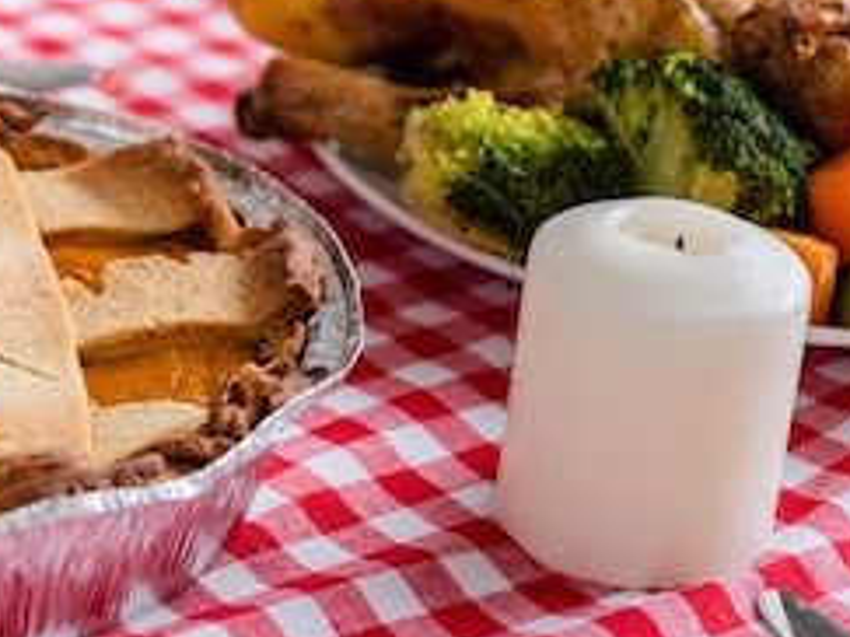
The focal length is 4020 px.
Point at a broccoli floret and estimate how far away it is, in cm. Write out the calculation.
Position in the image: (701, 134)
Edges: (592, 75), (806, 194)
Span in the image = √((806 − 592)² + (194 − 75)²) = 245 px
Actual span ≈ 5.8 cm
Depth = focal length × actual span / span in the image = 4020 × 5.8 / 245 = 95.2 cm
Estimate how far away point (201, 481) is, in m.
0.827
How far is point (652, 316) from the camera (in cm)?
84.4
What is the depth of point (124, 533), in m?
0.830
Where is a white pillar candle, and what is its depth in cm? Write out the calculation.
Position in the image: (652, 393)
Edges: (620, 586), (683, 201)
Span in the image = √((683 − 620)² + (586 − 201)²) = 390 px
Actual span ≈ 8.3 cm
Depth = focal length × actual span / span in the image = 4020 × 8.3 / 390 = 85.6 cm
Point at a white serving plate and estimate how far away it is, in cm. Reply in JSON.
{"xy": [491, 260], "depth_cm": 96.2}
